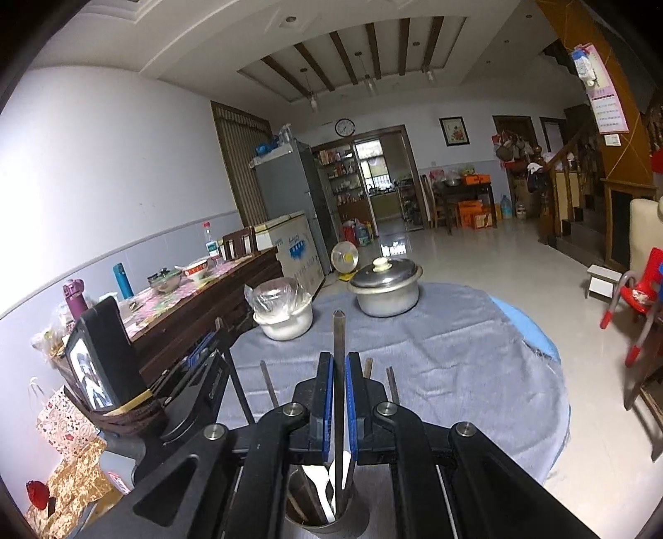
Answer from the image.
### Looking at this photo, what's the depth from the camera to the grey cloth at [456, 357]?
45.2 cm

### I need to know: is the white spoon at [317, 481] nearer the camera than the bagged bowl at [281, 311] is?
yep

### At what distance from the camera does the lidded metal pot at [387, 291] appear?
62.4 cm

